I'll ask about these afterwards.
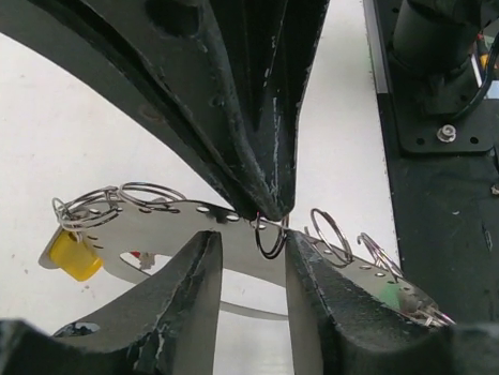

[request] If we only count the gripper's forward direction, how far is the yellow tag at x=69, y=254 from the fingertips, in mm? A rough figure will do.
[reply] 12
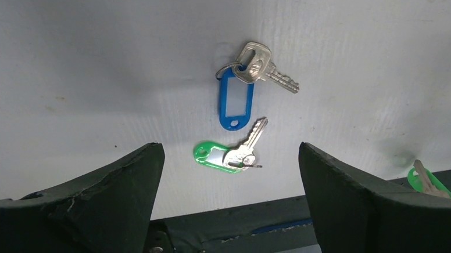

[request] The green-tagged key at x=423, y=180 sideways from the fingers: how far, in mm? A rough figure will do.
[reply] 183 right
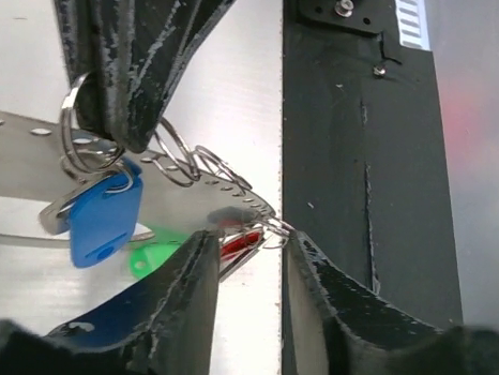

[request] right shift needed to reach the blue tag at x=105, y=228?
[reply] Nope
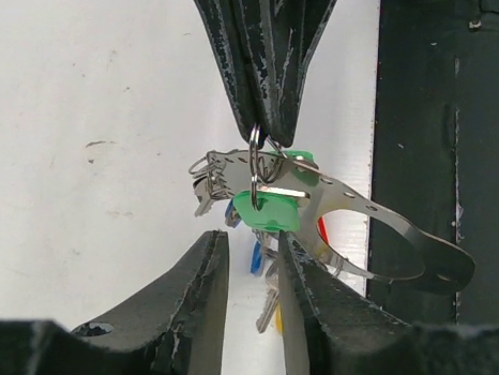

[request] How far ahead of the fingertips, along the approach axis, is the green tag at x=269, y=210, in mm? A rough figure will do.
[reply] 11
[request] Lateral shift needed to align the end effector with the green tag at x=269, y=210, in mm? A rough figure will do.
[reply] 6 right
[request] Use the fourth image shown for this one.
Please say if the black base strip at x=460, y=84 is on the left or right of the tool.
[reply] right
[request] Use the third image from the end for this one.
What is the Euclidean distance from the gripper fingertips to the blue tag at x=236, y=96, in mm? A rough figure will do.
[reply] 40
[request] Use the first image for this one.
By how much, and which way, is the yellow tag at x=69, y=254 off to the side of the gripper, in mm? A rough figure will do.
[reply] 71 left
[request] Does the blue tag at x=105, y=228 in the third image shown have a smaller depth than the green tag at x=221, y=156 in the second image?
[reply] Yep
